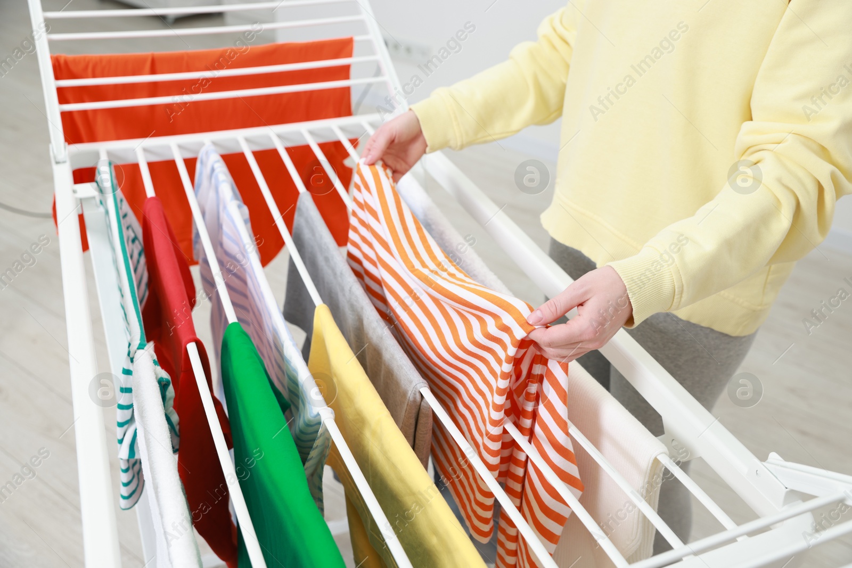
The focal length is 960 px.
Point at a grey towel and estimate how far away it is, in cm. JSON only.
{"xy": [355, 326], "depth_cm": 124.9}
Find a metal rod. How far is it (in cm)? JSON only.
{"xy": [212, 95], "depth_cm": 154.0}
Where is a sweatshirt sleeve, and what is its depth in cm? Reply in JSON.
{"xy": [504, 92], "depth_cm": 146.7}
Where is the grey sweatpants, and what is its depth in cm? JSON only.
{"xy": [682, 362], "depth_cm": 140.8}
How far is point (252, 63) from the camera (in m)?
1.586
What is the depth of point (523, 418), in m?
1.149
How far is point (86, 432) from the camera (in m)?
1.043
